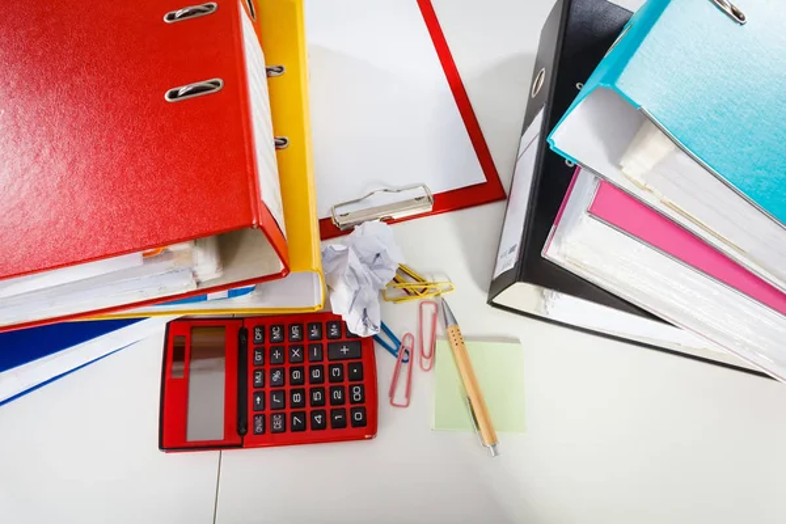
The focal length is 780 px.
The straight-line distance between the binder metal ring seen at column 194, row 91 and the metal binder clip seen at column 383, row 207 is 22.0 cm.
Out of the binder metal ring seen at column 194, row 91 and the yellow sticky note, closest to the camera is the binder metal ring.
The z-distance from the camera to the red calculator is 64.6 cm.
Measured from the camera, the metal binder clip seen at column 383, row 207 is 69.4 cm away.
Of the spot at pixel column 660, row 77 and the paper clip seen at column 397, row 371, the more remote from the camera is the paper clip seen at column 397, row 371.
